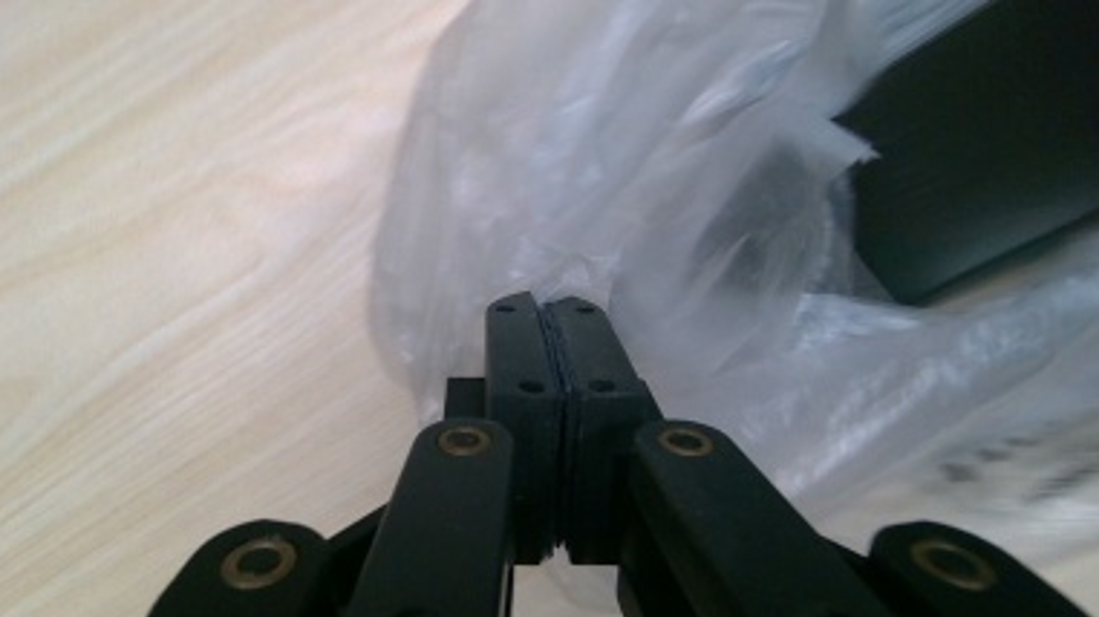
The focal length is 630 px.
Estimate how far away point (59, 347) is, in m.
0.168
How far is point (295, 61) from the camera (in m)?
0.170
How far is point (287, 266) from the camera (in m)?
0.164
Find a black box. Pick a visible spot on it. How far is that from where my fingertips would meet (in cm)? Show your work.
Where the fingertips would meet: pixel (553, 382), depth: about 11.2 cm
Black box: pixel (993, 160), depth: about 14.0 cm
Ahead = object depth - fingertip depth = 14.0 - 11.2 = 2.8 cm
Right of the fingertips: about 10.2 cm
Down from the fingertips: about -4.8 cm
Distance = sqrt(ahead^2 + right^2 + down^2) = sqrt(2.8^2 + 10.2^2 + (-4.8)^2) = 11.6 cm
